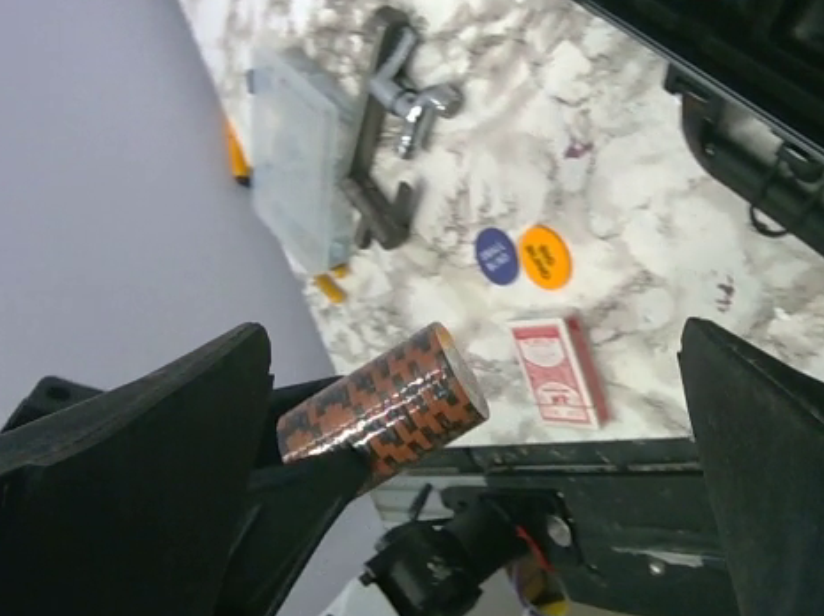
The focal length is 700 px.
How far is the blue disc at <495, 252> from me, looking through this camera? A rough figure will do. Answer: 56 cm
